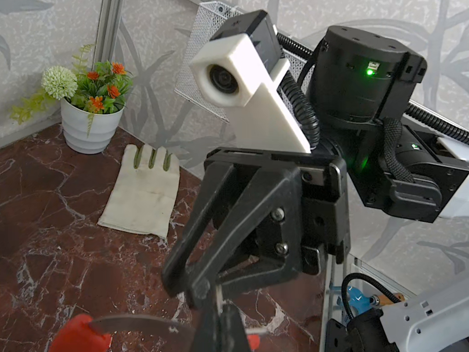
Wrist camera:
Q1. To move the flower pot seen at x=87, y=129 farther from the middle of the picture, which way would it have to go, left or right?
A1. left

Q2. To centre the glove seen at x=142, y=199 in a zoomed-in view, which direction should the image itself be dragged, right or left?
A2. right

Q3. If you counted objects on each side of the photo's vertical midline, which side's count, left or right, would leave out the glove?
A3. right

